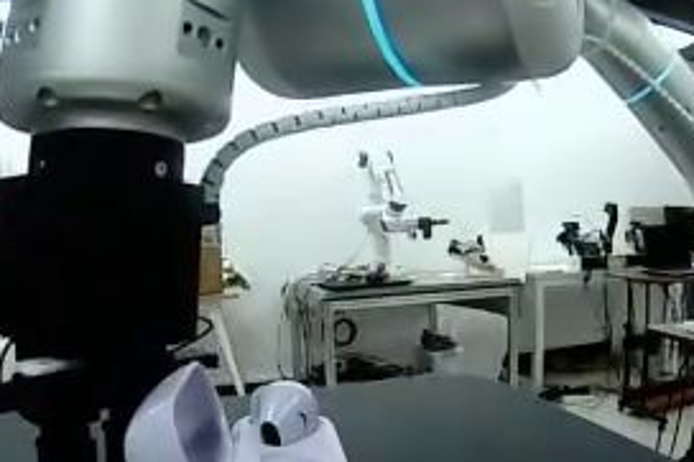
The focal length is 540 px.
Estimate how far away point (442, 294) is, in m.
2.330
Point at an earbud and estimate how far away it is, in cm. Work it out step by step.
Position in the image: (287, 414)
Edge pixels: (255, 425), (314, 399)
Size in the image = sqrt((314 - 255)**2 + (425 - 399)**2) = 64 px
Physical size ~ 1.4 cm
Depth = focal length * physical size / size in the image = 540 * 1.4 / 64 = 11.8 cm
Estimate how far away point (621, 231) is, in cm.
328.6
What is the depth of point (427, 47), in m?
0.202
